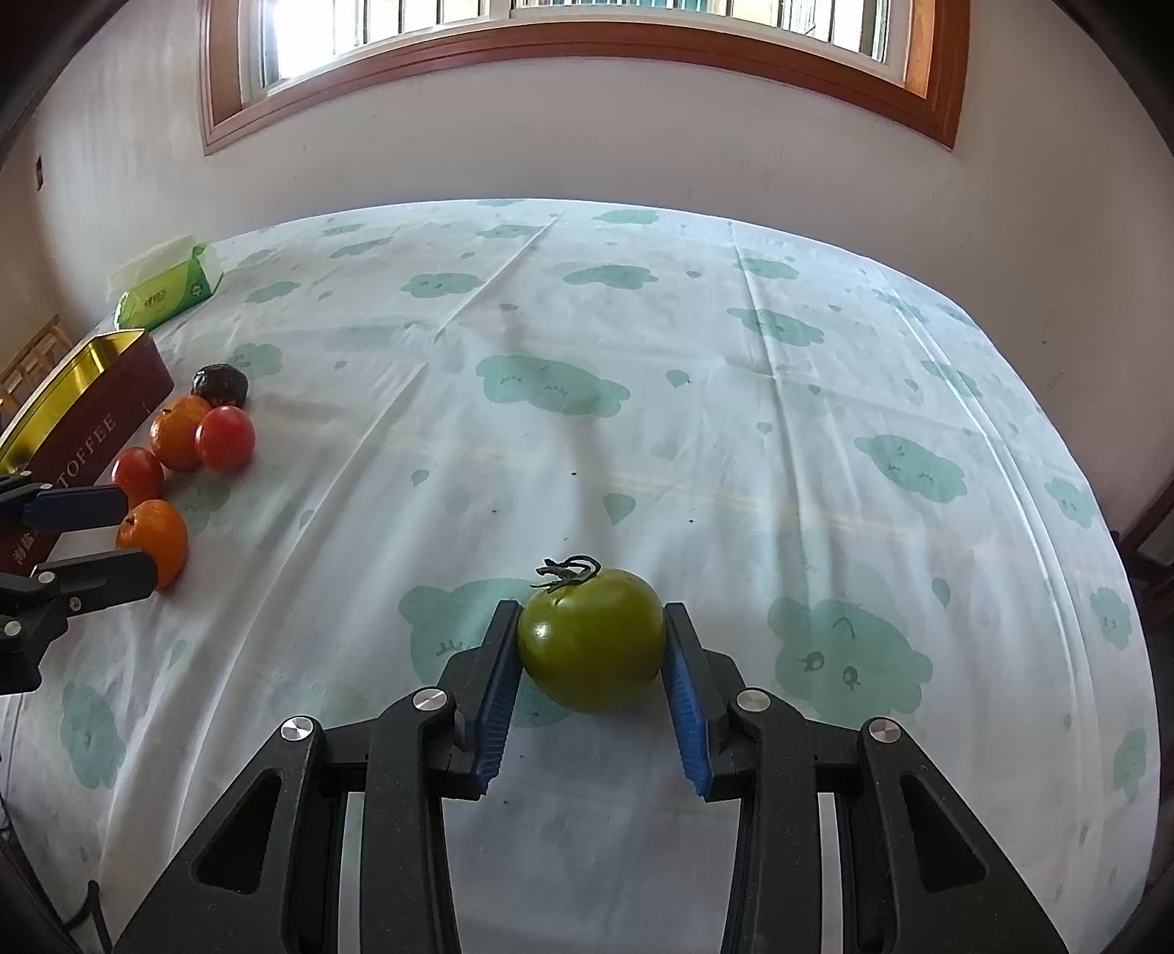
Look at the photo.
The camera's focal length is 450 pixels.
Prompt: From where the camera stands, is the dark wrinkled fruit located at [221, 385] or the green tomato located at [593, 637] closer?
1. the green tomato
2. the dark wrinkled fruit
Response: 1

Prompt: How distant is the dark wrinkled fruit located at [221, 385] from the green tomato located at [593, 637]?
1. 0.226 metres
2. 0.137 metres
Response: 1

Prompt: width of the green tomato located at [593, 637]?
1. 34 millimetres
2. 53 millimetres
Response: 1

